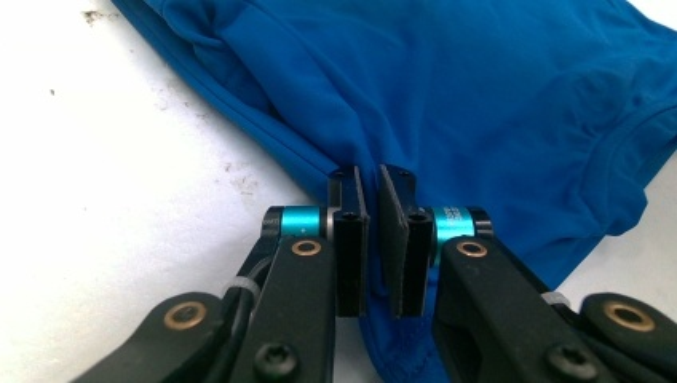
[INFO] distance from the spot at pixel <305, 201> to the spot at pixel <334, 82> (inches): 2.0
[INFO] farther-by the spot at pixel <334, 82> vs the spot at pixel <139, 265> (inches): 1.2
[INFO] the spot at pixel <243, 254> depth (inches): 4.1
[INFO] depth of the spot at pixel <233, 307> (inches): 2.4
